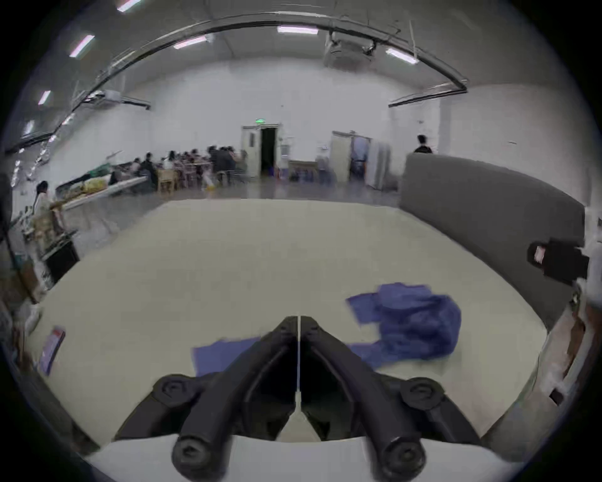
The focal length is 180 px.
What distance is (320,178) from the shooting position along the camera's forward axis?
632.5cm

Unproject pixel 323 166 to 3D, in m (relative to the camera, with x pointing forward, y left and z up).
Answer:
(6.335, -0.855, 2.854)

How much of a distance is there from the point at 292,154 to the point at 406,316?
7164mm

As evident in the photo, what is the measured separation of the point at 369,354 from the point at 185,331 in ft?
1.207

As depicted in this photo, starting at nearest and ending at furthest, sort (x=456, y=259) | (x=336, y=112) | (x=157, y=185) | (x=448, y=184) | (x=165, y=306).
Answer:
(x=165, y=306) → (x=456, y=259) → (x=448, y=184) → (x=157, y=185) → (x=336, y=112)

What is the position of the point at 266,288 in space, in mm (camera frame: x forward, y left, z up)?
(436, 89, -119)

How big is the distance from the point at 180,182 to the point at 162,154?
3.238 metres

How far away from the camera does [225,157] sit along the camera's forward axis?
4234 millimetres

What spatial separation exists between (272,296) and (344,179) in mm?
7497

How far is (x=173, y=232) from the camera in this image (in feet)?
2.319

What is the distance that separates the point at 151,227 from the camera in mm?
737

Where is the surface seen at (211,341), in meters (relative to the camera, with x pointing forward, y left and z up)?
(0.281, 0.173, -0.192)

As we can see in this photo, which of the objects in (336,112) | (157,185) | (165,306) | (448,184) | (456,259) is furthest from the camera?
(336,112)

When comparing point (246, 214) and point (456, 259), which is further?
point (246, 214)

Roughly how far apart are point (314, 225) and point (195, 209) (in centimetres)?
78.9

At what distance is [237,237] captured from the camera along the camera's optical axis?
2.279ft

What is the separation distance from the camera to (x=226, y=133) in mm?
5807

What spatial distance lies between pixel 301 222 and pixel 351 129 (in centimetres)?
724.9

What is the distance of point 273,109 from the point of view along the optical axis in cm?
562.1

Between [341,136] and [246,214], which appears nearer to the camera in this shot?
[246,214]

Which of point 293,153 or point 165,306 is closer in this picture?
point 165,306

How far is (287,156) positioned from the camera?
21.050ft

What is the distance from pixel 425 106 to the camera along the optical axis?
5.253m
